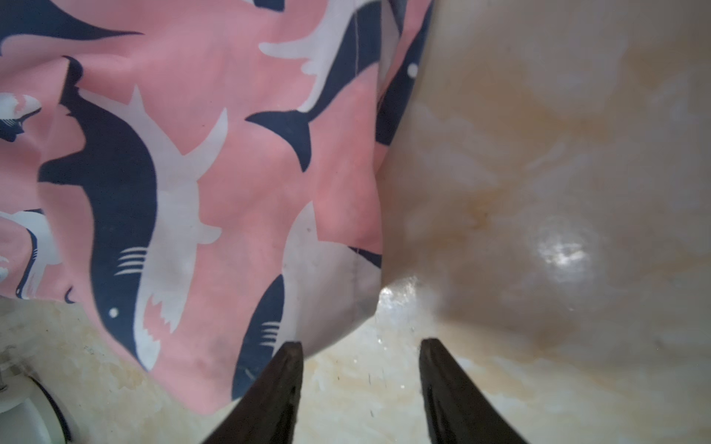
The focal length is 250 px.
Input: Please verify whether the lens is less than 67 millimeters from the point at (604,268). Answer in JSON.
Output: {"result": false}
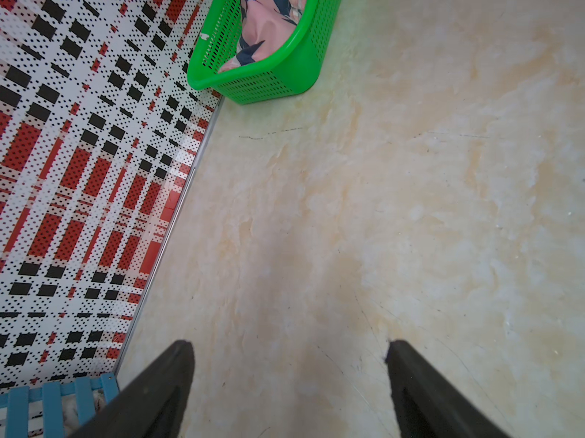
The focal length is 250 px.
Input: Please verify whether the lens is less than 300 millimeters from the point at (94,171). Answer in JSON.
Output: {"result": false}
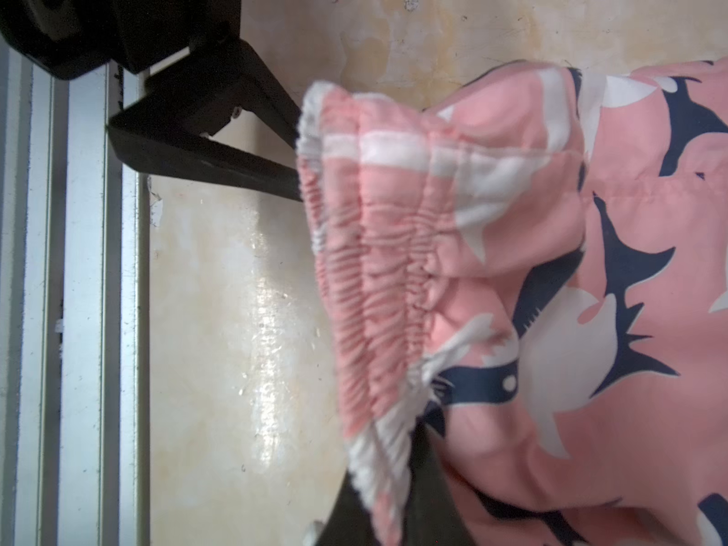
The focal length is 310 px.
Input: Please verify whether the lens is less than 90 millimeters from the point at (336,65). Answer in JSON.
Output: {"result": false}
